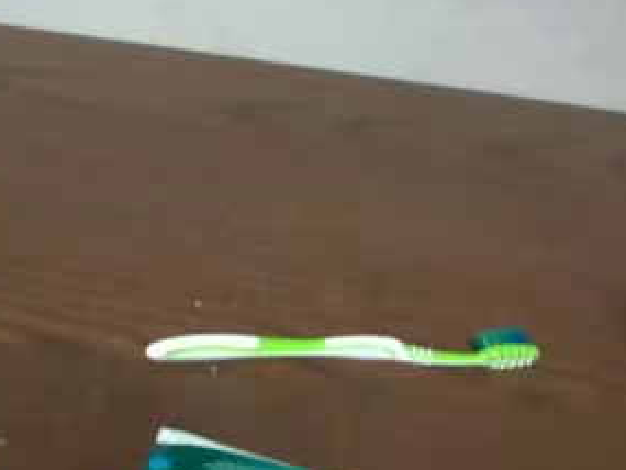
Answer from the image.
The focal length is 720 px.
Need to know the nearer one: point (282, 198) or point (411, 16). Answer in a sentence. Between point (411, 16) and point (282, 198), the nearer to the camera turns out to be point (282, 198).
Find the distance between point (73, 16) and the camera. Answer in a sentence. Relative to the camera, point (73, 16) sits at a depth of 57.9cm.
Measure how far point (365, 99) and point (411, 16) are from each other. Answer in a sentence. The vector from point (365, 99) to point (411, 16) has a length of 8.0cm.
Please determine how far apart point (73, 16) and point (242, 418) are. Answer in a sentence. From point (73, 16) to point (242, 418) it is 41.5cm.
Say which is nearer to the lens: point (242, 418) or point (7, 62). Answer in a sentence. Measured from the camera, the closer of point (242, 418) and point (7, 62) is point (242, 418).
